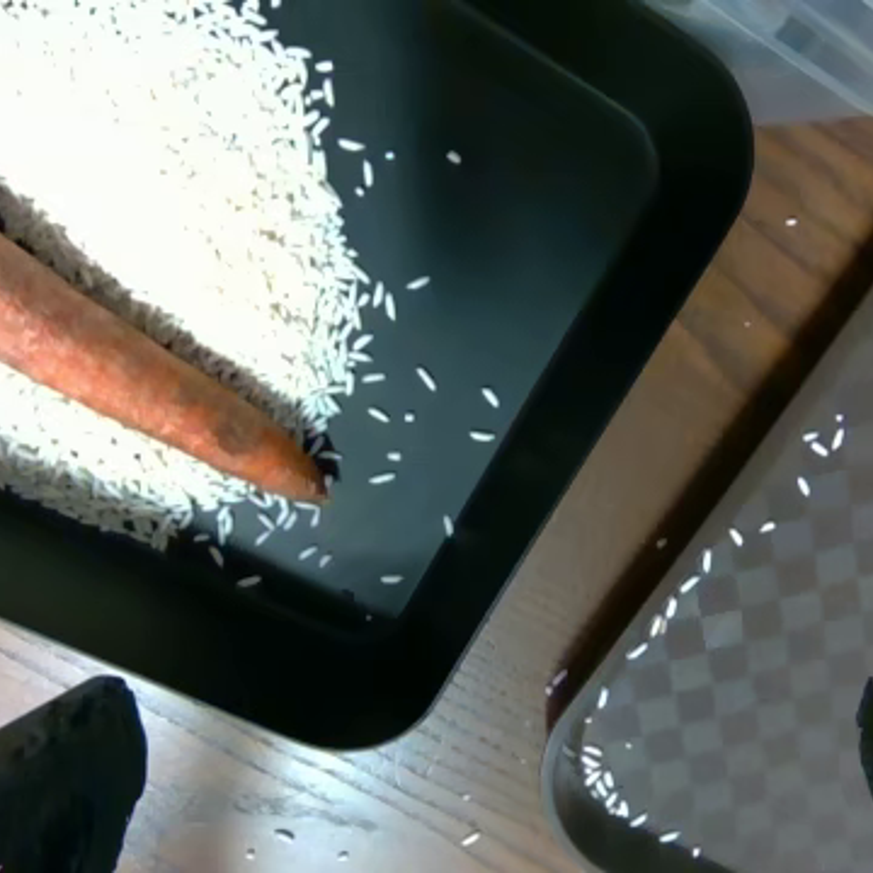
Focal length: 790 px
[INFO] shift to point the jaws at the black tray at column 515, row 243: right: 0 inches, up: 1 inch
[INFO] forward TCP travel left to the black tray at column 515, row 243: 5 inches
